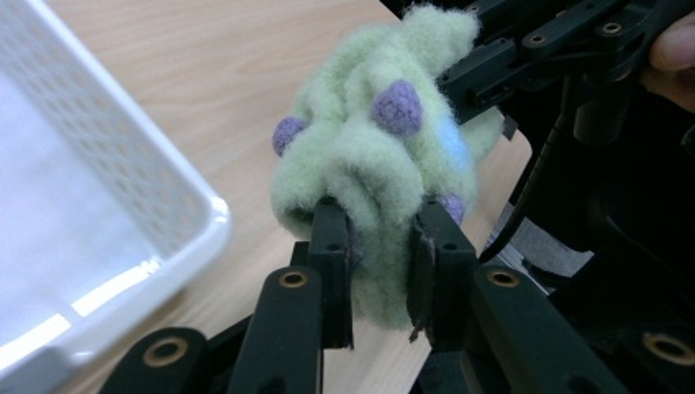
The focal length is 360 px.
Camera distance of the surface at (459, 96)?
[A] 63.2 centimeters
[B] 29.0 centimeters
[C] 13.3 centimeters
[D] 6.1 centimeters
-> C
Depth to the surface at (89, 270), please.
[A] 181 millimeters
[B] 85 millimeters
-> A
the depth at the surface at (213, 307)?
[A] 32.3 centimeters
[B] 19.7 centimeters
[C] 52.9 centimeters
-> B
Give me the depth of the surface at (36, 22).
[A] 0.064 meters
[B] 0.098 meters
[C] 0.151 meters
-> C
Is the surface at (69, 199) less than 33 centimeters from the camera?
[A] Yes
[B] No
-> A
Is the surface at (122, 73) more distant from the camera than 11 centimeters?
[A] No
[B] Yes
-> B
